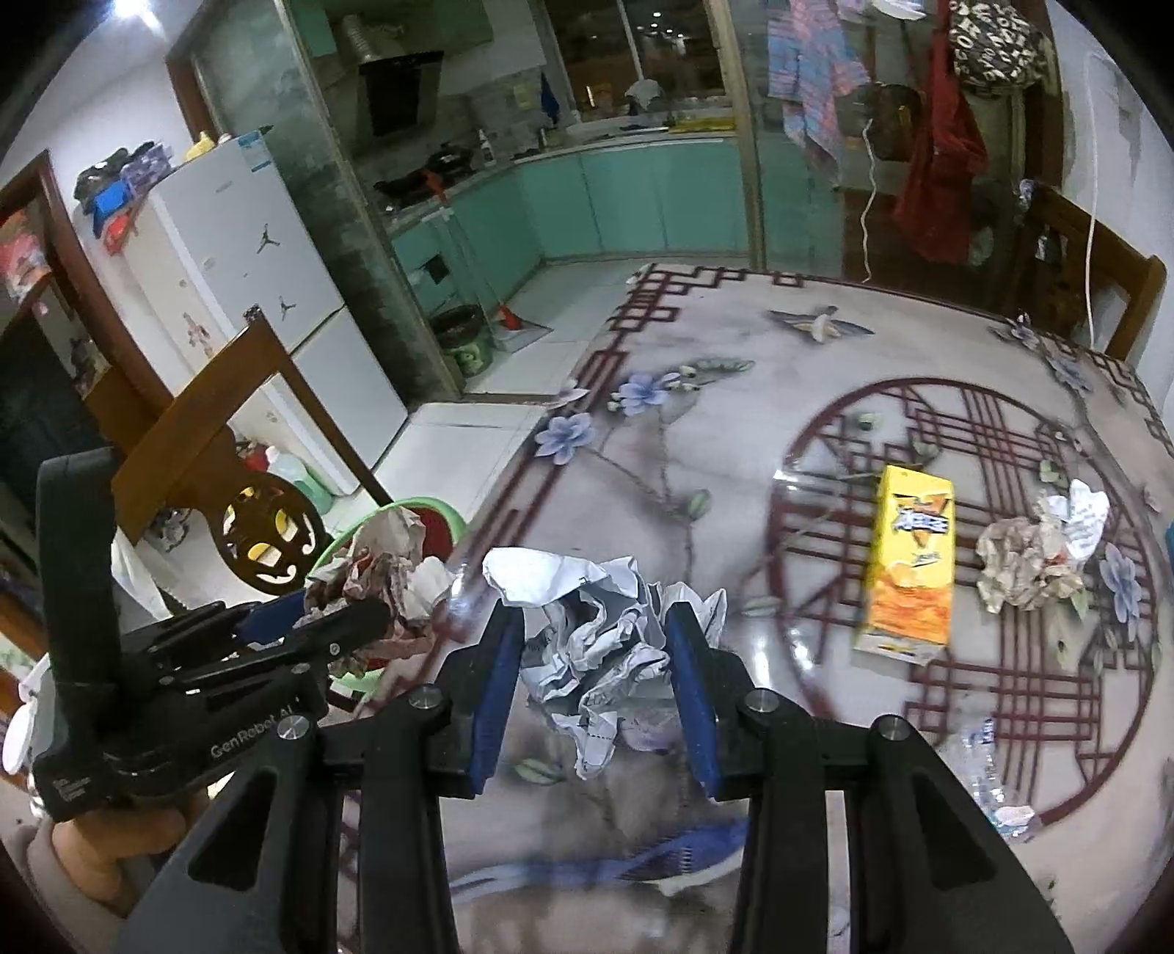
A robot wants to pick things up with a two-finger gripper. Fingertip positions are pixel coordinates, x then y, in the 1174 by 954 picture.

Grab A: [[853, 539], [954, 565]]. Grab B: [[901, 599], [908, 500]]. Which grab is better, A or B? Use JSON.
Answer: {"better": "A", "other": "too_narrow"}

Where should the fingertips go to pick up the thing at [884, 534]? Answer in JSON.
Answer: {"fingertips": [[849, 550], [955, 588]]}

